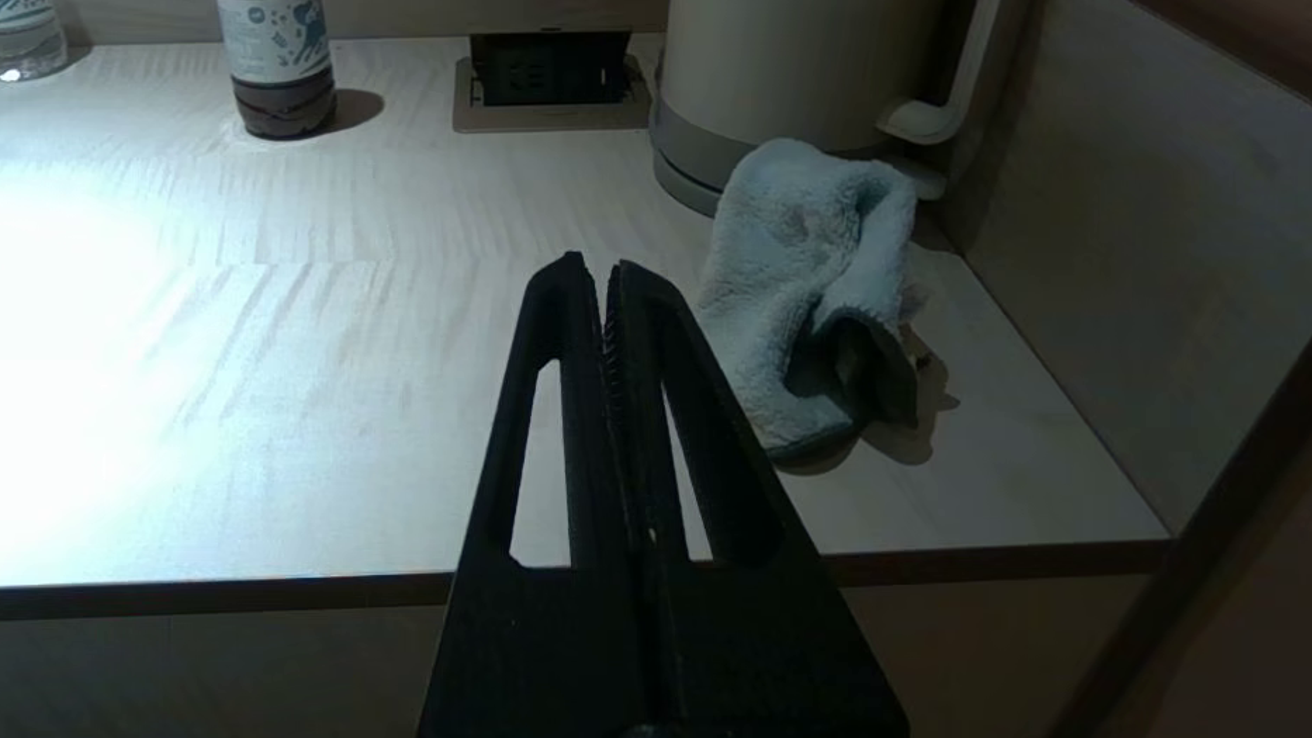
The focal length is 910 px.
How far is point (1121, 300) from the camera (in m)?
0.353
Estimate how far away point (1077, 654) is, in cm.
36.7
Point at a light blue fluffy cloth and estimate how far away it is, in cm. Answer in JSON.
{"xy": [798, 302], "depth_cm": 36.2}
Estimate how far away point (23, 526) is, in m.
0.337
